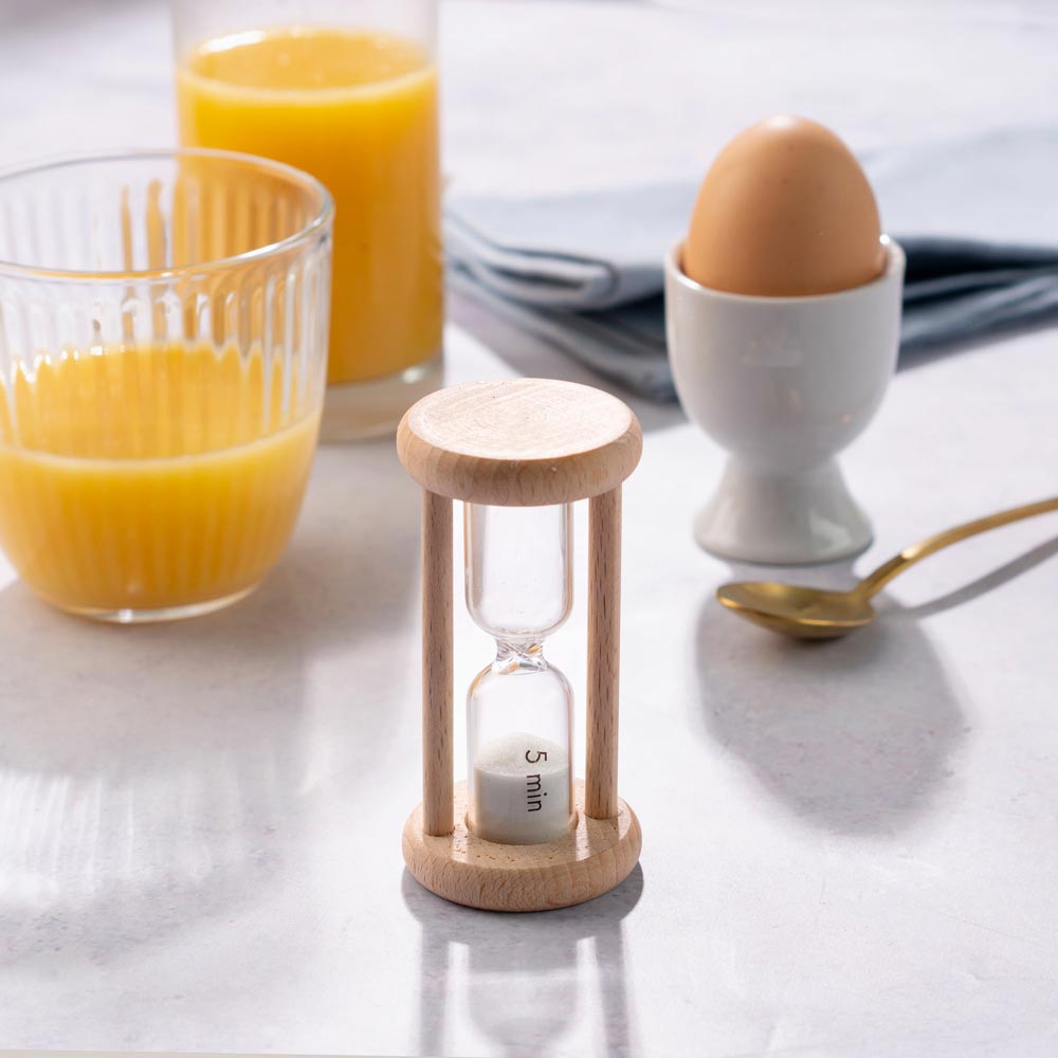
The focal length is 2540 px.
- Please report the distance between the lens and the brown egg. [cm] No need to be exact. Leave out the unit.
= 55
- Less than 20 centimetres from the camera: is that where the wooden top disc at (x=520, y=442) is? (Y/N)
= N.
- what depth is the white ceramic egg cup at
[cm] No need to be exact. Leave out the unit.
= 57
- If you stretched a string from the hourglass sand timer at (x=520, y=607) straight to the wooden top disc at (x=520, y=442), how long would it be? [cm] No need to be exact. Leave out the unit.
= 3
- Between the spoon bowl at (x=799, y=608) and the hourglass sand timer at (x=520, y=607), which is nearer the lens?
= hourglass sand timer
- What's the distance from my viewpoint to the spot at (x=94, y=543)? [cm] No need to be exact. Leave out the unit.
= 55
- Depth to the spot at (x=543, y=299), please. [cm] No need to be exact. Leave out the unit.
= 71
- Say which is more distant from the camera: the spot at (x=1017, y=540) or the spot at (x=605, y=686).
= spot at (x=1017, y=540)
